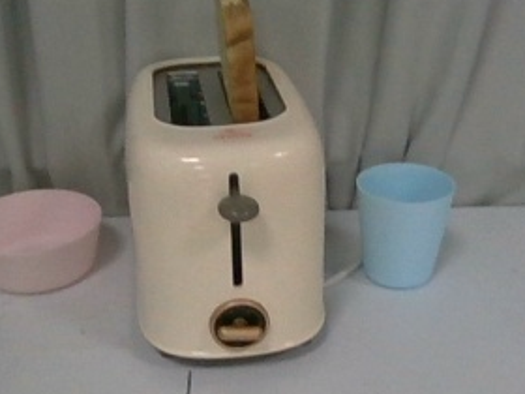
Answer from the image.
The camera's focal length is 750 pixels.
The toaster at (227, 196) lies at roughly 0.451 meters from the camera.
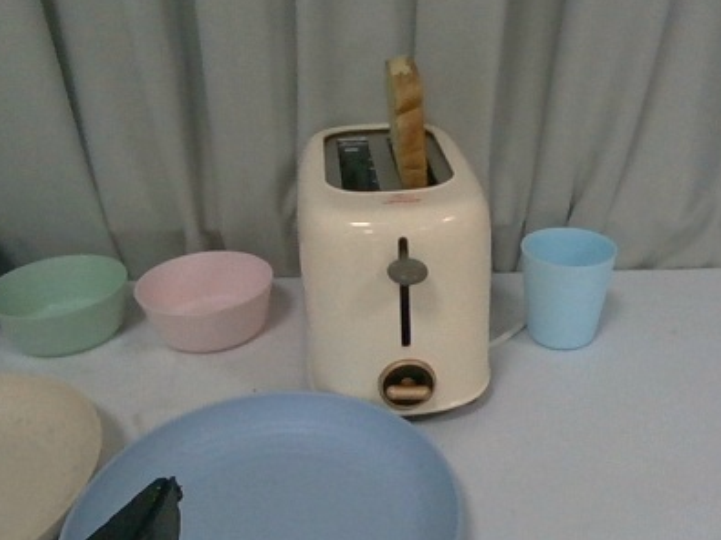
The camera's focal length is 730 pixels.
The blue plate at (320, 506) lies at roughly 0.450 meters from the camera.
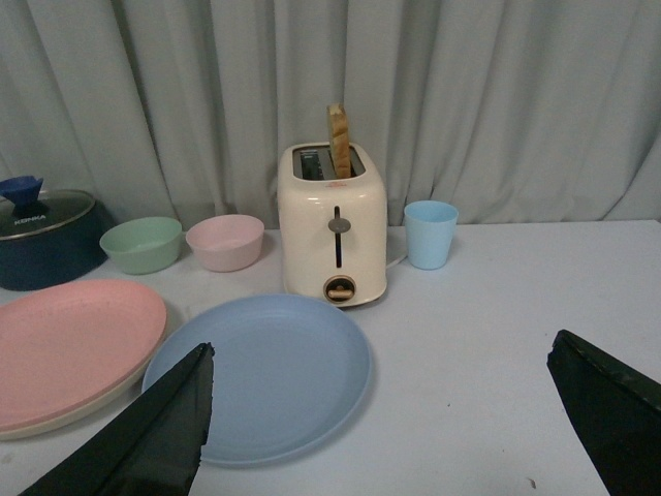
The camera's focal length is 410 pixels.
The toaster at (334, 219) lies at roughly 0.449 meters from the camera.
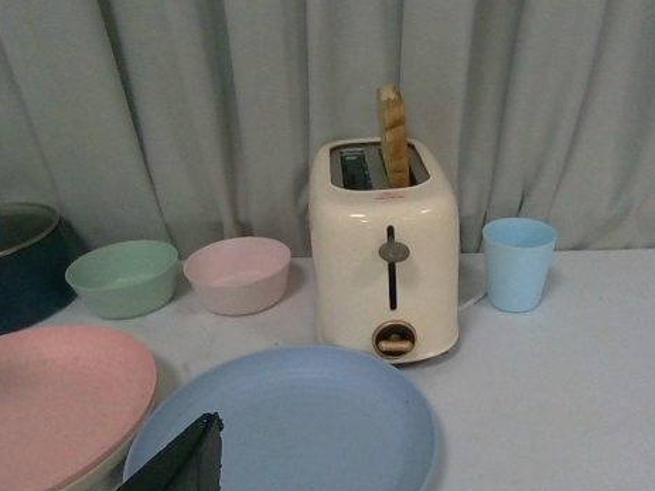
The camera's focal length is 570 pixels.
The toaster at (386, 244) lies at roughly 0.449 meters from the camera.
